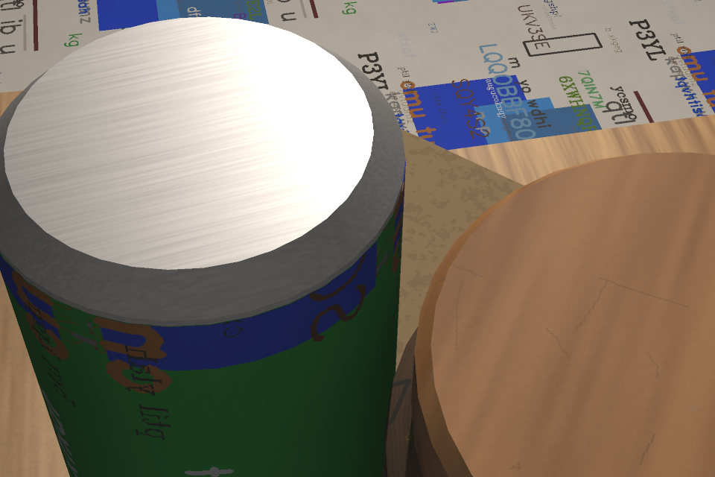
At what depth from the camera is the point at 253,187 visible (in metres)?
0.14

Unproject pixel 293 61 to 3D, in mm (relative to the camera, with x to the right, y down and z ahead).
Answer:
(-8, -23, 154)

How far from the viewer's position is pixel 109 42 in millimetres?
157

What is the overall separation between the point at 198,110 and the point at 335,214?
25 mm

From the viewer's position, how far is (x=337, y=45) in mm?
1646

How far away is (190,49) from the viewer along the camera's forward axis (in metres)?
0.16

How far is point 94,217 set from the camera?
13.6 cm

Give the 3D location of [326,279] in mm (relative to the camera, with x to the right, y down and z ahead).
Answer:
(-4, 5, 135)

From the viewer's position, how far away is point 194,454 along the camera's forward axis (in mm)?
151

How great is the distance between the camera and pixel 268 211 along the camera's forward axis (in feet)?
0.45

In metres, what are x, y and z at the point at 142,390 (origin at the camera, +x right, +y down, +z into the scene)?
(-0.026, 0.018, 0.141)

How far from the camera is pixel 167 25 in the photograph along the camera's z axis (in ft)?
0.52

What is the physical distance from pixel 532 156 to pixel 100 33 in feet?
4.63

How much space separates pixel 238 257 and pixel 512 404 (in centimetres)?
3.9

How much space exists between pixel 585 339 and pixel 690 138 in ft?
0.68

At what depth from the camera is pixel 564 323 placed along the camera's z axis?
154mm

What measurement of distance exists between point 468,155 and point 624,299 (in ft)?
0.61

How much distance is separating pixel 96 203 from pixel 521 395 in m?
0.06
